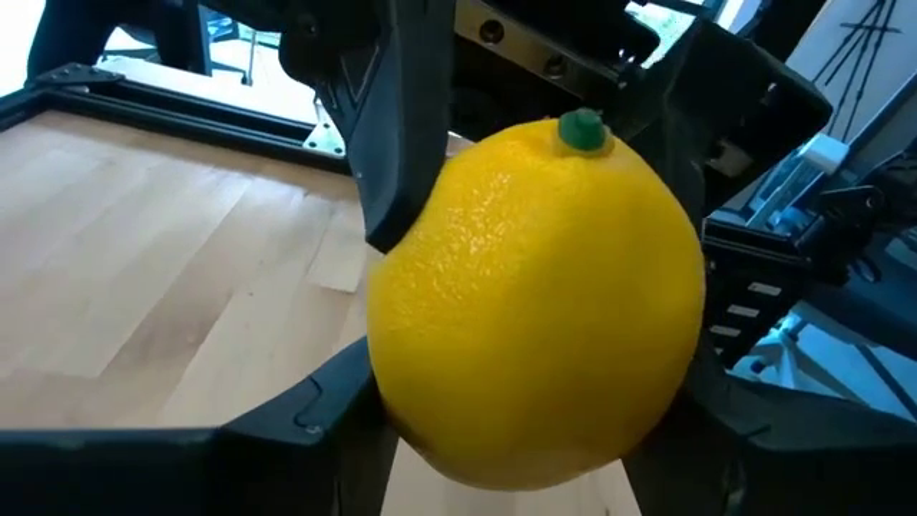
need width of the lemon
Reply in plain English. Somewhere near 58mm.
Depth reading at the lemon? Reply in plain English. 63mm.
